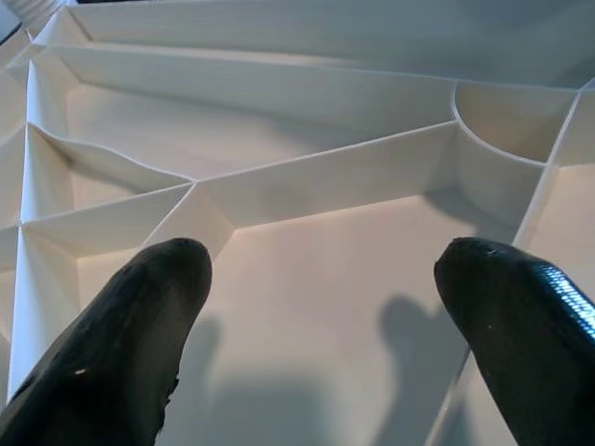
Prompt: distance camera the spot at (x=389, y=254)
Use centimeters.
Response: 14.8

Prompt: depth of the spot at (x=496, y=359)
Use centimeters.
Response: 8.0

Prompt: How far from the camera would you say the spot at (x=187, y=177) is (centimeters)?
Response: 18.1

